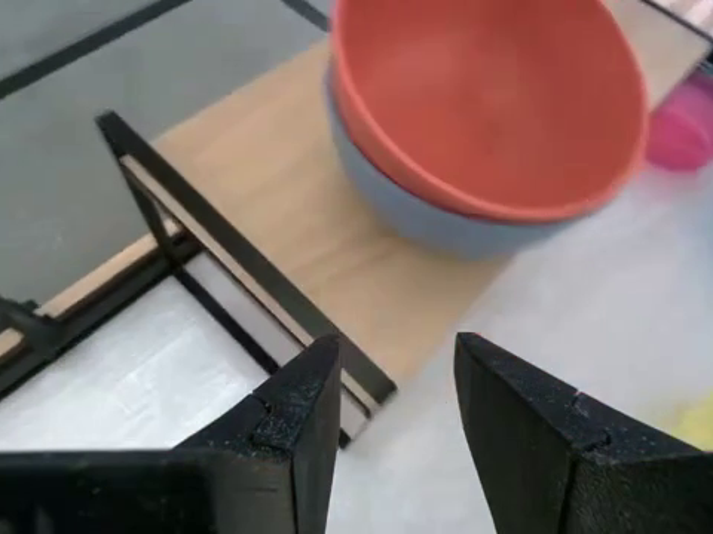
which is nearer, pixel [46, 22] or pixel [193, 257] pixel [193, 257]
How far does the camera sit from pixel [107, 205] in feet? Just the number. 4.4
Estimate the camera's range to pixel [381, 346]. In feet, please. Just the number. 0.8
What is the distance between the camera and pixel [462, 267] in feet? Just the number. 0.9
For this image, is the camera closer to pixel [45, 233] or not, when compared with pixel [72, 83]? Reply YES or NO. YES
